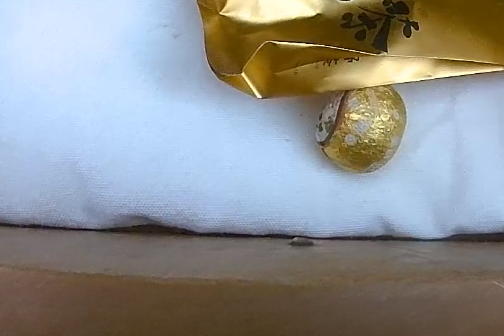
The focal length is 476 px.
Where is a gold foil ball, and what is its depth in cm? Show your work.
Pixel: (362, 131)
Endpoints: (316, 137), (406, 125)
Span in the image = √((406 - 316)² + (137 - 125)²) = 91 px
Real span ≈ 3.5 cm
Distance = focal length · real span / span in the image = 476 · 3.5 / 91 = 18.3 cm
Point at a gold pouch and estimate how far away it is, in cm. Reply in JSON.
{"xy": [359, 29], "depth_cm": 16.0}
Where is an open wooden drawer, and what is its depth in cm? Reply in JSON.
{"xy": [295, 296], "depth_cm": 7.5}
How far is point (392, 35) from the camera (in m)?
0.162
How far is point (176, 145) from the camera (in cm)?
17.2
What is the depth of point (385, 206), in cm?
19.1
